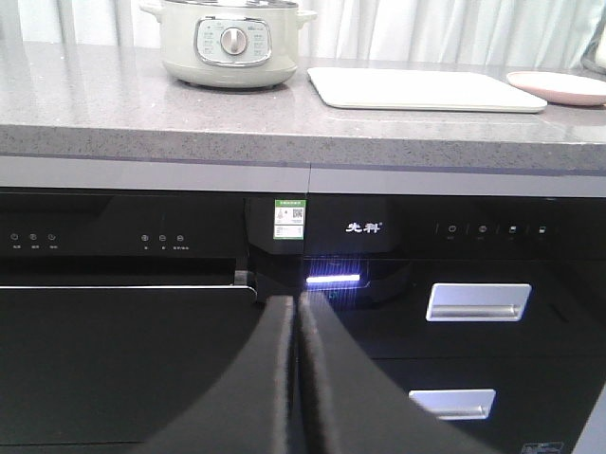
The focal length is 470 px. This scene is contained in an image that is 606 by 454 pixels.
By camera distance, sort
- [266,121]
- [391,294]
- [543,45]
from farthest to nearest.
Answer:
[543,45], [391,294], [266,121]

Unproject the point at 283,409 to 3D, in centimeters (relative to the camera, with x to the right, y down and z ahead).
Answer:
(-0.3, 2.7, 7.1)

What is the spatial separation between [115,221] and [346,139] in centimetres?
33.9

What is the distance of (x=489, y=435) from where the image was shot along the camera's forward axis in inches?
37.72

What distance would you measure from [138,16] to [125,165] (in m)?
0.662

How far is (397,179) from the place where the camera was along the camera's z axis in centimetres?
66.3

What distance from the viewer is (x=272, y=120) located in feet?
2.148

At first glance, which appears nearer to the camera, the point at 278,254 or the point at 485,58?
the point at 278,254

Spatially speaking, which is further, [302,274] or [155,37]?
[155,37]

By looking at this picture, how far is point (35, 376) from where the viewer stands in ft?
2.481

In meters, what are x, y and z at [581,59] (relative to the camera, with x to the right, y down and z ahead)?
(0.722, -0.436, 1.224)

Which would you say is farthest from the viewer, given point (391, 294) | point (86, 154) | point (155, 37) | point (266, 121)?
point (155, 37)

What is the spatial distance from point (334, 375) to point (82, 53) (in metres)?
1.108

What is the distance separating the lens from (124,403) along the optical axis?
808mm

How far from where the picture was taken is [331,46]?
3.844 feet

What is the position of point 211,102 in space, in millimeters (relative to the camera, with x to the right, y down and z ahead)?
(-140, -191, 713)

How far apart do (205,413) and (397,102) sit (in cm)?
73.8

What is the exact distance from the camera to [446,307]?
0.784 m

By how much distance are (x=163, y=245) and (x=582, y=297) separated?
680 millimetres

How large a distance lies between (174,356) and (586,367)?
0.731 meters

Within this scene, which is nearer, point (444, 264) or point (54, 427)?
point (444, 264)

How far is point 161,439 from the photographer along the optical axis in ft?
0.205

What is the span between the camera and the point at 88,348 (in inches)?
29.16
